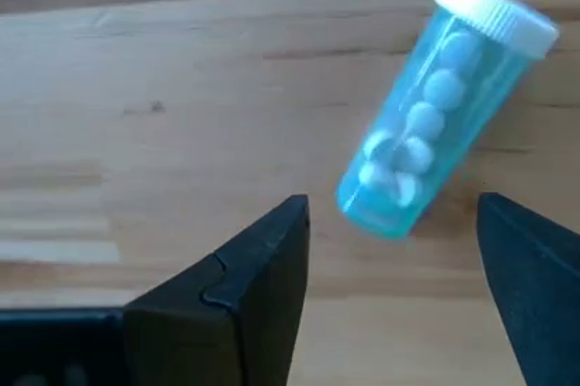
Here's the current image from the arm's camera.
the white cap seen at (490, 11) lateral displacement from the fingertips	right 16 millimeters
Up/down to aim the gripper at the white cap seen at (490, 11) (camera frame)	up
